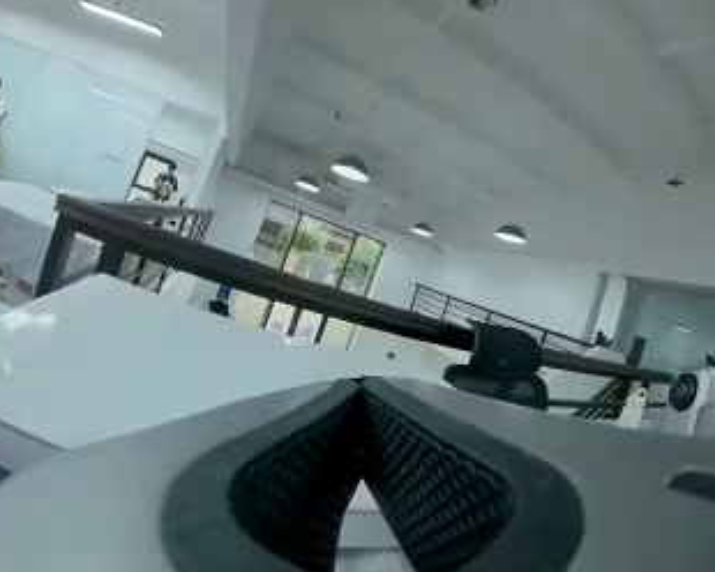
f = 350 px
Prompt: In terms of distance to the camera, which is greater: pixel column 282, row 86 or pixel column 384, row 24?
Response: pixel column 282, row 86

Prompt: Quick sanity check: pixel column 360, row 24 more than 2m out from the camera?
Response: yes

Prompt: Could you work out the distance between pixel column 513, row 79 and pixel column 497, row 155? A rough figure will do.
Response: 1.8m

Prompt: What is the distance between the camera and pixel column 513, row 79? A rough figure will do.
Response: 3.2m

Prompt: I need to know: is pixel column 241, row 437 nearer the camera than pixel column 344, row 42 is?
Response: yes

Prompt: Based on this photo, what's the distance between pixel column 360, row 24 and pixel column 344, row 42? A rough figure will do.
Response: 0.4m

